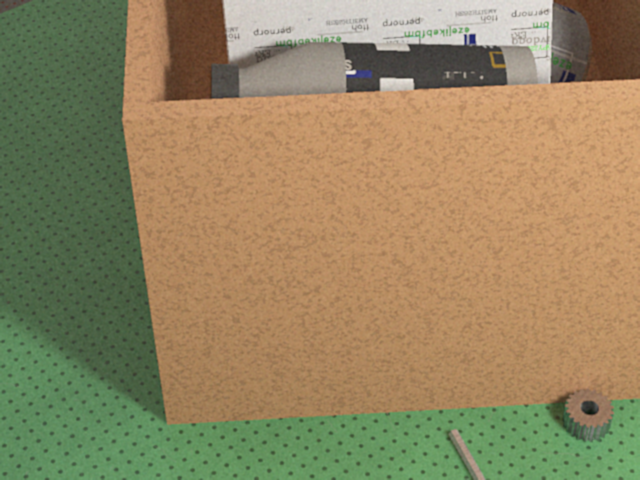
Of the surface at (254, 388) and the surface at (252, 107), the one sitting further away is the surface at (254, 388).
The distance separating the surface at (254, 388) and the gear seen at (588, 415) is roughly 17.7 cm.
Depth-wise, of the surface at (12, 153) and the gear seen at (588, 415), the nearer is the gear seen at (588, 415).
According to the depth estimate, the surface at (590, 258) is 66.8 cm from the camera.
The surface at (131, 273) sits 81.9 cm from the camera.
